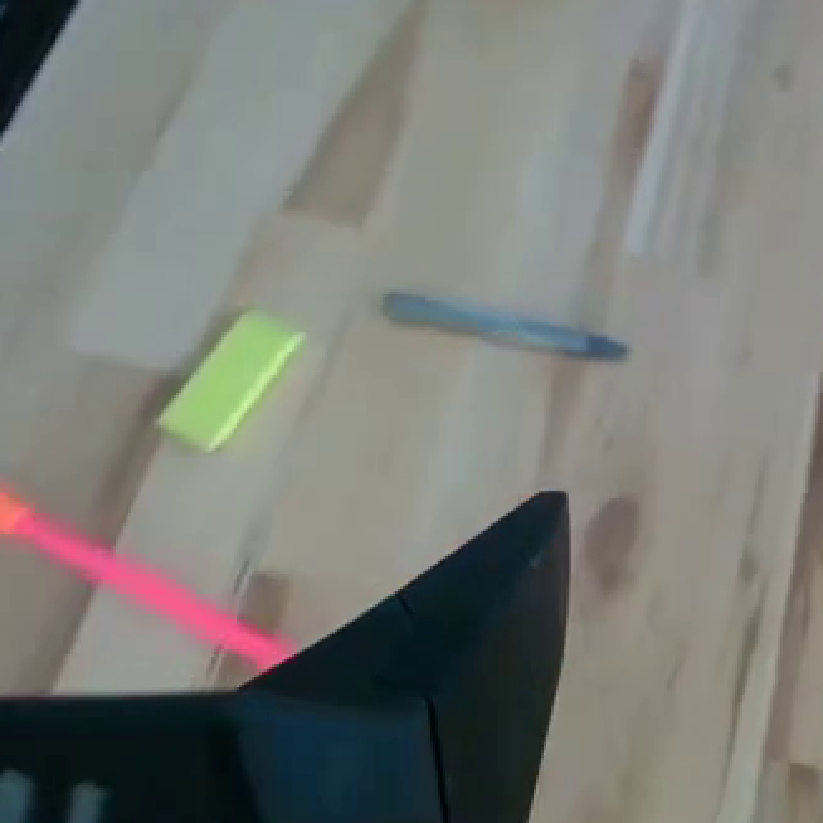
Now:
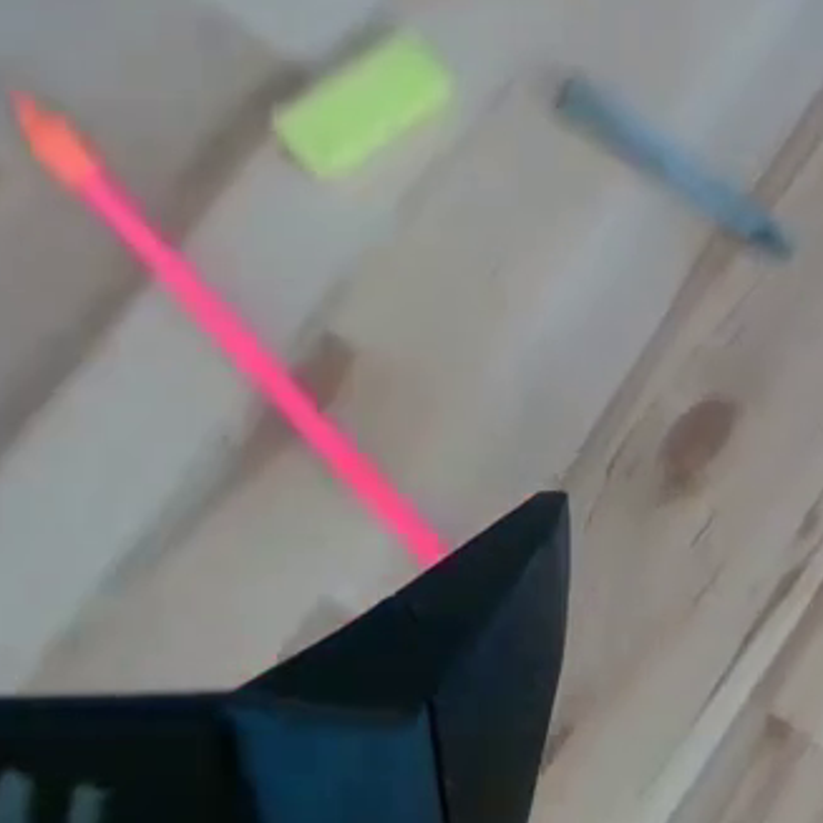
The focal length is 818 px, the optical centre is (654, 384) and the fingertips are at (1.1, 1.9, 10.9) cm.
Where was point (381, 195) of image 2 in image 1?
[267, 444]
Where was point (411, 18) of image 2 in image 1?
[252, 301]
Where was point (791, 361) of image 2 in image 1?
[668, 438]
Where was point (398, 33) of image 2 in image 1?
[244, 316]
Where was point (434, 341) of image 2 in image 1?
[351, 543]
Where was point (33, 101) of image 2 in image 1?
out of view
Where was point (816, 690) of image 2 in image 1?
out of view
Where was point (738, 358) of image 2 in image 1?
[618, 457]
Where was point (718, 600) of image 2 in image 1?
[693, 671]
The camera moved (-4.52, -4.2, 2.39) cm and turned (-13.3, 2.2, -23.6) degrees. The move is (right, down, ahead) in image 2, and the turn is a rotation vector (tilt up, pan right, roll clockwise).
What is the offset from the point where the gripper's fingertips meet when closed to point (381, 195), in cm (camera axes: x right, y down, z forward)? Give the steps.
In image 1: (267, 444)
Lens distortion: small
Corrected for the turn = (267, 444) rotated by (13.3, -2.2, 23.6) degrees = (264, 81)
Shift in x = 264 - 381 = -117 px
Pixels from centre = 264 - 654 = -390 px
Depth = (focal length · move right - pixels from centre · move ahead) / shift = (818 · (-4.52) - (-390) · 2.39) / (-117) = (-3697.36 - (-932.1)) / (-117) = -2765.26 / (-117) = 23.6 cm
Right of the camera = (x - centre x) · depth / focal length = (381 - 654) · 23.6 / 818 = -7.9 cm
Down from the camera = (y - centre y) · depth / focal length = (195 - 384) · 23.6 / 818 = -5.5 cm
From the fingertips = (right, down, depth) - fingertips = (-7.9, -5.5, 23.6) - (1.1, 1.9, 10.9) = (-9.0, -7.4, 12.7) cm
Is that point where the fingertips would close? no
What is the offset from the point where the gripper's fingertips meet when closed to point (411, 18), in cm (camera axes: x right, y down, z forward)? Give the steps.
In image 1: (252, 301)
Lens distortion: small
Corrected for the turn = (252, 301) rotated by (13.3, -2.2, 23.6) degrees = (295, -79)
Shift in x = 295 - 411 = -116 px
Pixels from centre = 295 - 654 = -359 px
Depth = (focal length · move right - pixels from centre · move ahead) / shift = (818 · (-4.52) - (-359) · 2.39) / (-116) = (-3697.36 - (-858.01)) / (-116) = -2839.35 / (-116) = 24.5 cm
Right of the camera ≈ -7.4 cm
Down from the camera ≈ -11.1 cm
From the fingertips = (right, down, depth) - fingertips = (-7.4, -11.1, 24.5) - (1.1, 1.9, 10.9) = (-8.5, -13.0, 13.6) cm
Is that point where the fingertips would close? no
